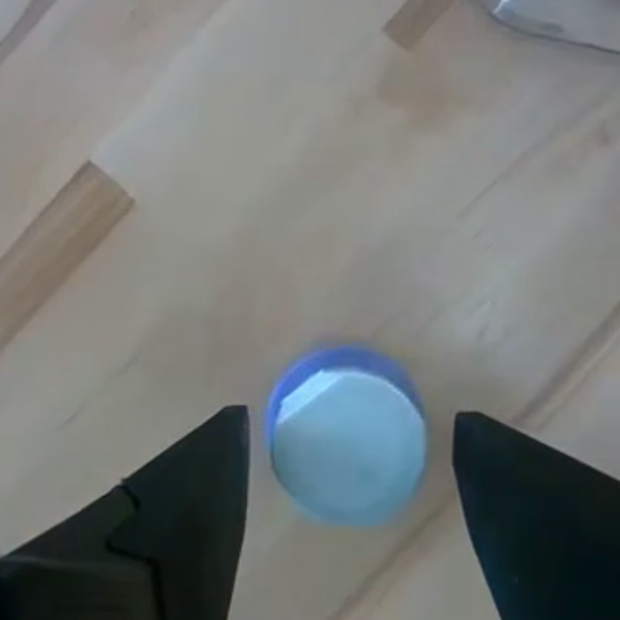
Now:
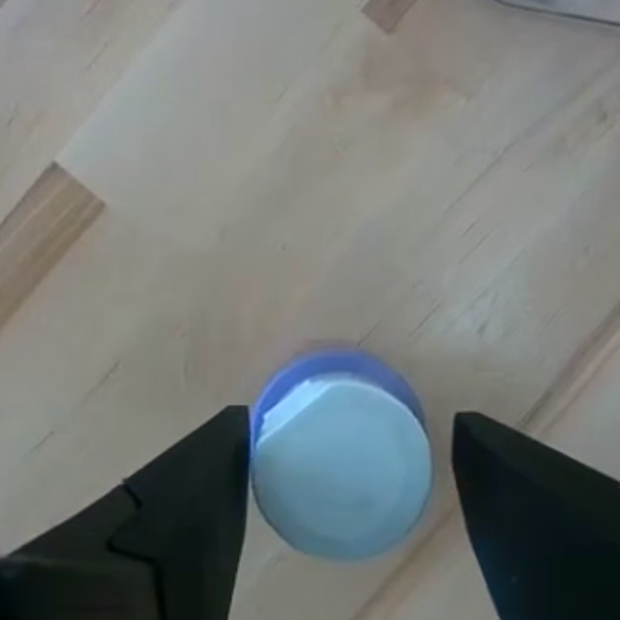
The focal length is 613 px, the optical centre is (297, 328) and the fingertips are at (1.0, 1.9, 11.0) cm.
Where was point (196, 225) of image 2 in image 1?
[219, 223]
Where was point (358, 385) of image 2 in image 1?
[366, 377]
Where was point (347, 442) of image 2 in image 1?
[355, 423]
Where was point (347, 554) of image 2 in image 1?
[355, 516]
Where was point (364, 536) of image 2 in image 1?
[367, 507]
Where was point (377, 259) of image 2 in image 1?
[388, 262]
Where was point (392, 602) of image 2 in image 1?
[394, 576]
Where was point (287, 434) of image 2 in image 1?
[303, 416]
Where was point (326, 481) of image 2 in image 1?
[337, 454]
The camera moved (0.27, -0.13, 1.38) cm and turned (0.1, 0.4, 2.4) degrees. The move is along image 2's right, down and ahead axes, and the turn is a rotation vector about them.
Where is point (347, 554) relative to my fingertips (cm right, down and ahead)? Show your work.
Match in image 1: (355, 516)
Lens distortion: small
Without the rotation = (355, 516) rotated by (-0.1, -0.4, -2.4) degrees = (359, 515)
Parallax in y = 515 − 554 = -39 px
Pixels from centre = 515 − 328 = 187 px
Depth = (focal length × move down − pixels from centre × move ahead) / parallax = (613 × (-0.13) − 187 × 1.38) / (-39) = (-79.69 − 258.06) / (-39) = -337.75 / (-39) = 8.7 cm
Right of the camera = (x − centre x) × depth / focal length = (347 − 297) × 8.7 / 613 = 0.7 cm
Down from the camera = (y − centre y) × depth / focal length = (554 − 328) × 8.7 / 613 = 3.2 cm
Offset = (right, down, depth) − fingertips = (0.7, 3.2, 8.7) − (1.0, 1.9, 11.0) = (-0.3, 1.3, -2.3) cm
Is that point where the fingertips would close? maybe
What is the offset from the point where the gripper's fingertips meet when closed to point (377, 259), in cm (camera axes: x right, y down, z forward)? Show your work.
Match in image 1: (388, 262)
Lens distortion: small
Without the rotation = (388, 262) rotated by (-0.1, -0.4, -2.4) degrees = (381, 259)
Parallax in x = 381 − 377 = 4 px, too small to triangulate
Estimated depth ≈ 18.8 cm
Right of the camera = (x − centre x) × depth / focal length = (377 − 297) × 18.8 / 613 = 2.5 cm
Down from the camera = (y − centre y) × depth / focal length = (259 − 328) × 18.8 / 613 = -2.1 cm
Offset = (right, down, depth) − fingertips = (2.5, -2.1, 18.8) − (1.0, 1.9, 11.0) = (1.5, -4.0, 7.8) cm
Is that point where the fingertips would close? no
